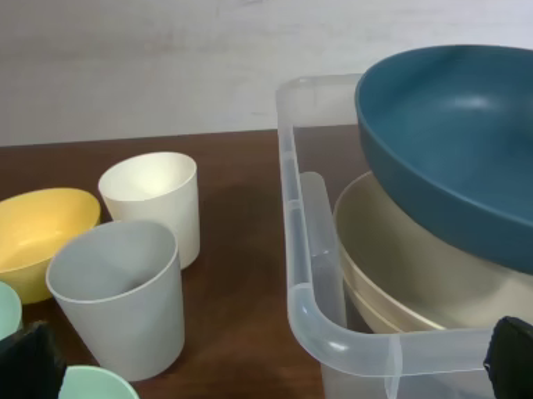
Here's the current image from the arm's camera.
Relative to the gripper, the yellow bowl @ (2,247) is on the left.
With respect to the fingers, the cup @ (113,275) is located on the left.
Only counting the approach direction, the yellow bowl @ (2,247) is forward of the fingertip plane by 261 mm.
Depth-wise, along the approach, the cup @ (113,275) lies in front of the fingers by 171 mm.
